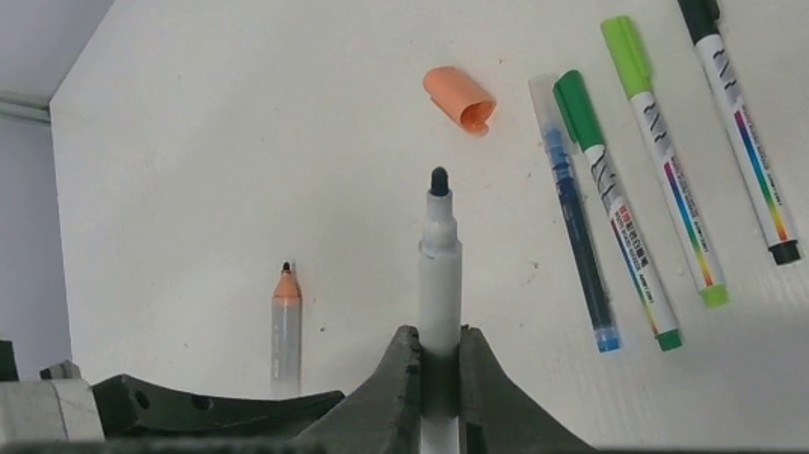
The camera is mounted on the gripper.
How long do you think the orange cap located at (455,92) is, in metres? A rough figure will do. 0.04 metres
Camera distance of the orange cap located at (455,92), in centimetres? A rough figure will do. 32 centimetres
